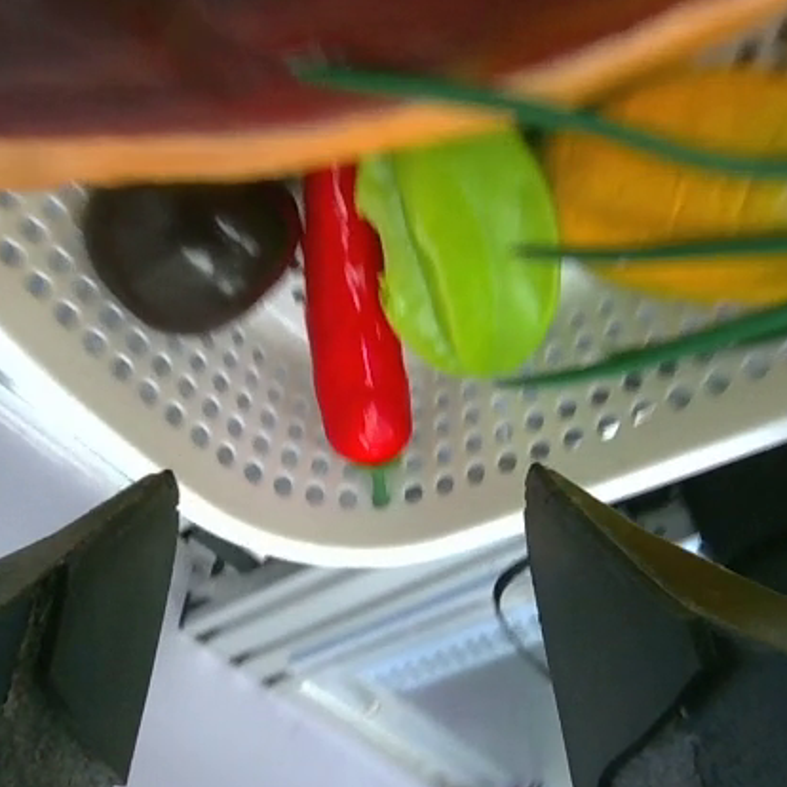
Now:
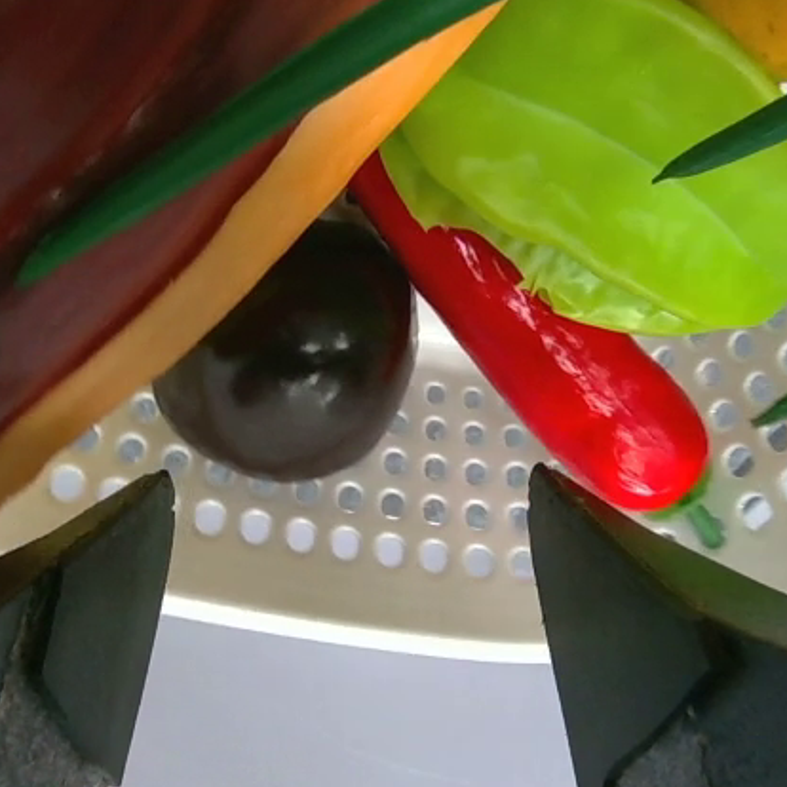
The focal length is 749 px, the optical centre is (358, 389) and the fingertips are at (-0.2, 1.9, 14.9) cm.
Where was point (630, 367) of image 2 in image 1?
[392, 368]
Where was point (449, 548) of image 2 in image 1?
[210, 435]
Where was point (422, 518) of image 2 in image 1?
[201, 407]
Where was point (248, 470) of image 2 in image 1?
[114, 296]
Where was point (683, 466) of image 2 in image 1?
[391, 445]
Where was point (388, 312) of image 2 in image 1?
[286, 250]
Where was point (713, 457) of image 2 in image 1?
[404, 452]
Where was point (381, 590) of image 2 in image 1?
[156, 433]
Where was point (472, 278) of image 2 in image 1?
[345, 261]
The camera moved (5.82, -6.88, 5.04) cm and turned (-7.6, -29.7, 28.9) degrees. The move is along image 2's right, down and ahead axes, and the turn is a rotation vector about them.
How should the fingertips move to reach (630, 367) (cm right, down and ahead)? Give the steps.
Match in image 1: (392, 368)
Lens distortion: small
With the camera's turn undone = (392, 368) rotated by (7.6, 29.7, -28.9) degrees = (769, 131)
Shift in y = 131 − 367 = -236 px
Pixels from centre = 131 − 389 = -258 px
Depth = (focal length × move down − pixels from centre × move ahead) ÷ shift = (749 × (-6.88) − (-258) × 5.04) ÷ (-236) = (-5153.12 − (-1300.32)) ÷ (-236) = -3852.8 ÷ (-236) = 16.3 cm
Right of the camera = (x − centre x) × depth ÷ focal length = (630 − 358) × 16.3 ÷ 749 = 5.9 cm
Down from the camera = (y − centre y) × depth ÷ focal length = (367 − 389) × 16.3 ÷ 749 = -0.5 cm
Offset = (right, down, depth) − fingertips = (5.9, -0.5, 16.3) − (-0.2, 1.9, 14.9) = (6.1, -2.4, 1.4) cm
Between the fingers? no
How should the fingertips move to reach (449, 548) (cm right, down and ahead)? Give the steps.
Match in image 1: (210, 435)
Lens distortion: small
With the camera's turn undone = (210, 435) rotated by (7.6, 29.7, -28.9) degrees = (609, 305)
Shift in y = 305 − 548 = -243 px
Pixels from centre = 305 − 389 = -84 px
Depth = (focal length × move down − pixels from centre × move ahead) ÷ shift = (749 × (-6.88) − (-84) × 5.04) ÷ (-243) = (-5153.12 − (-423.36)) ÷ (-243) = -4729.76 ÷ (-243) = 19.5 cm
Right of the camera = (x − centre x) × depth ÷ focal length = (449 − 358) × 19.5 ÷ 749 = 2.4 cm
Down from the camera = (y − centre y) × depth ÷ focal length = (548 − 389) × 19.5 ÷ 749 = 4.1 cm
Offset = (right, down, depth) − fingertips = (2.4, 4.1, 19.5) − (-0.2, 1.9, 14.9) = (2.6, 2.2, 4.6) cm
Between the fingers? no
